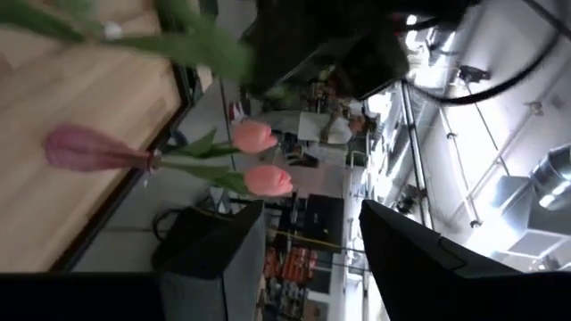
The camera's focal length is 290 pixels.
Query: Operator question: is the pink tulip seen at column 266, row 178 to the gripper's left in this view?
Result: yes
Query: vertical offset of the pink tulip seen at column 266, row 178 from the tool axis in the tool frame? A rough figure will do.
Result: 7 cm down
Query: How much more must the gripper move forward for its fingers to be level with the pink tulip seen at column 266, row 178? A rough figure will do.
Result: ~20 cm
